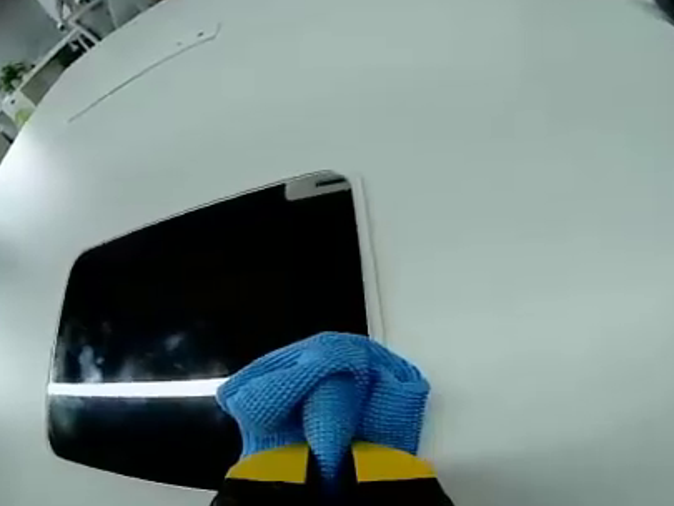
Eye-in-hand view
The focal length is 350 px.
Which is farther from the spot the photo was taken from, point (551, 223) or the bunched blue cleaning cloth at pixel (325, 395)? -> point (551, 223)
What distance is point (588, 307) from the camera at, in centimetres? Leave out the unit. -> 13.0
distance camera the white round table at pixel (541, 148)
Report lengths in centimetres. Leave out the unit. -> 17.4
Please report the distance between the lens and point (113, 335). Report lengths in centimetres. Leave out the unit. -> 18.0
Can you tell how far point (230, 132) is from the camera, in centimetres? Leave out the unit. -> 24.6
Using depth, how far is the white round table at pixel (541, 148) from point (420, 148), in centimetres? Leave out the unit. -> 7.4
